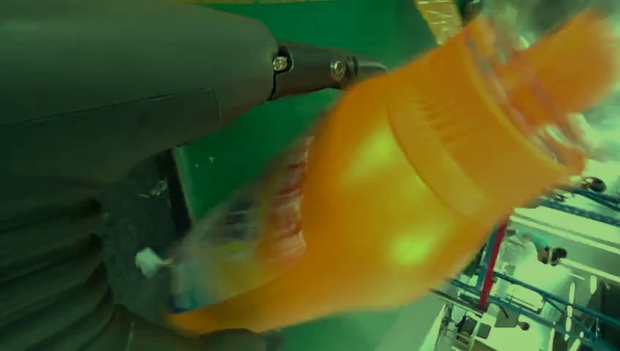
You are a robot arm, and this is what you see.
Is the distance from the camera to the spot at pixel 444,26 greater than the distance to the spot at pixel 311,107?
Yes
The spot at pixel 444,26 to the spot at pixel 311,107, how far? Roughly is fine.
229 mm
